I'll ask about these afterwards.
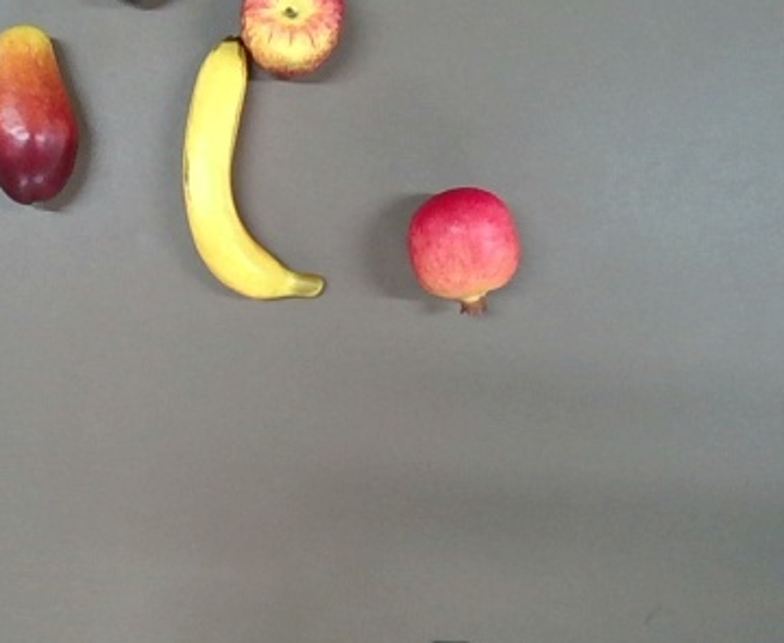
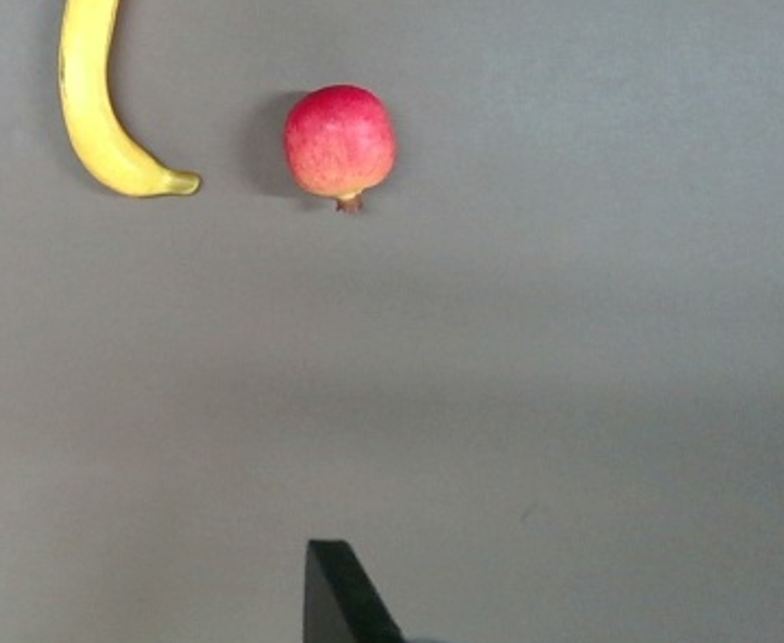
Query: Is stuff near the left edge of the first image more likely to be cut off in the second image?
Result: yes
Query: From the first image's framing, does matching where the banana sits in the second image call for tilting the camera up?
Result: no
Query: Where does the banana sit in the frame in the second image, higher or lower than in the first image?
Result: higher
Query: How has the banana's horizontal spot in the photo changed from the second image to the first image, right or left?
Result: right
